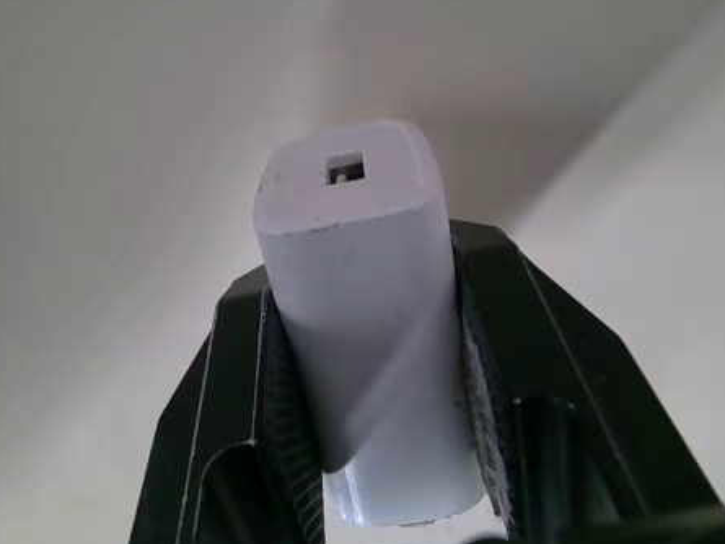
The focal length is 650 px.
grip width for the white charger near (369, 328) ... 0.8 in
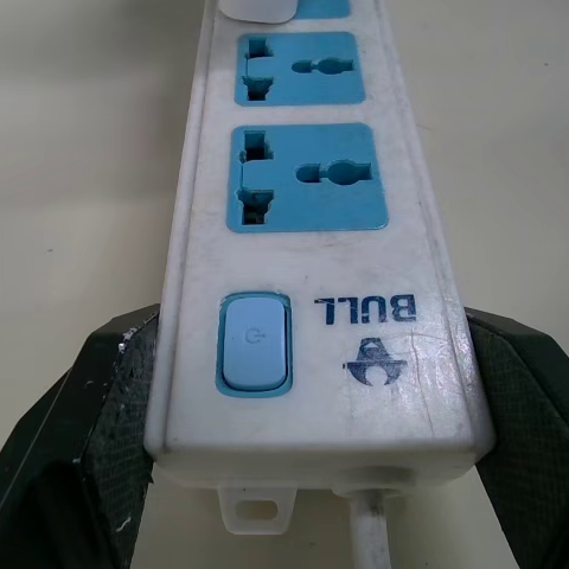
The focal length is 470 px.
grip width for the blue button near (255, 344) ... 0.4 in
